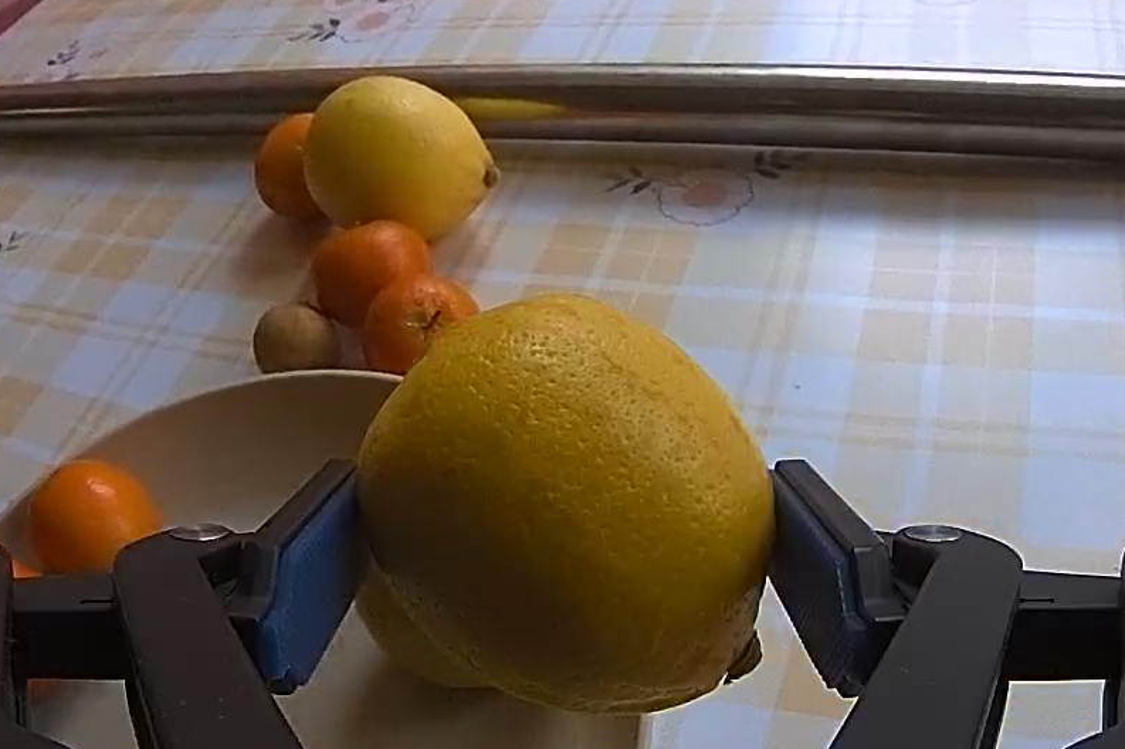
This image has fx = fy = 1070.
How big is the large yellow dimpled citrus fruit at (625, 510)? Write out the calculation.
Actual size ~ 5.0 cm
Edge pixels: (357, 473), (774, 531)
Apparent size = sqrt((774 - 357)**2 + (531 - 473)**2) = 421 px
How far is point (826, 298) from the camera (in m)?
0.299
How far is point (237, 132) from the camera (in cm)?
43.5
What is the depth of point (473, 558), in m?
0.114
